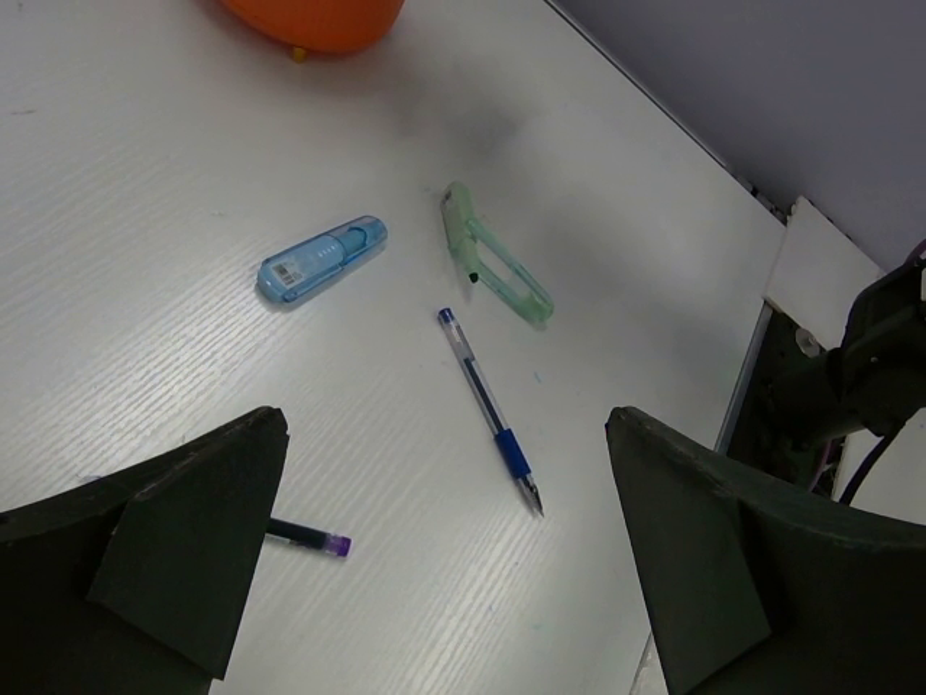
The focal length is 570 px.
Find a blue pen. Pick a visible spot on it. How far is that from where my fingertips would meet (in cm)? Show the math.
Where the fingertips would meet: pixel (444, 417), depth ≈ 14.9 cm
Blue pen: pixel (507, 442), depth ≈ 33.5 cm
Ahead = object depth − fingertip depth = 33.5 − 14.9 = 18.6 cm
Right of the fingertips ≈ 2.9 cm
Down from the fingertips ≈ 3.5 cm
Distance = √(ahead² + right² + down²) = √(18.6² + 2.9² + 3.5²) = 19.1 cm
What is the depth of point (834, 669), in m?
0.06
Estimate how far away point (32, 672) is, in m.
0.07
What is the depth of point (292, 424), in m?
0.29
